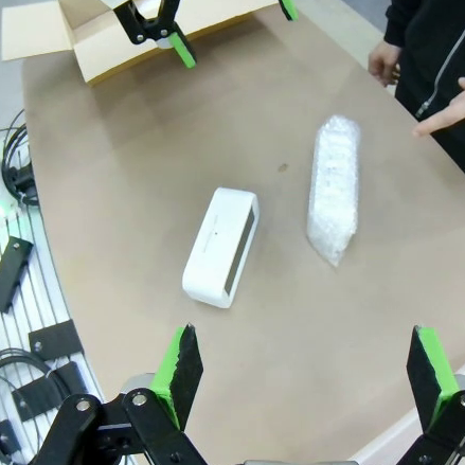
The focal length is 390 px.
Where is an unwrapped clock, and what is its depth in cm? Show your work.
Position in the image: (220, 245)
Opposite edges: (203, 302), (240, 190)
Apparent size = sqrt((240 - 203)^2 + (302 - 190)^2) = 118 px
Real size: about 13.8 cm
Depth = focal length * real size / apparent size = 390 * 13.8 / 118 = 45.6 cm
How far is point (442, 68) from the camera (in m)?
0.566
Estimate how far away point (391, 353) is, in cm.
43.9
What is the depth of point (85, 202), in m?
0.527
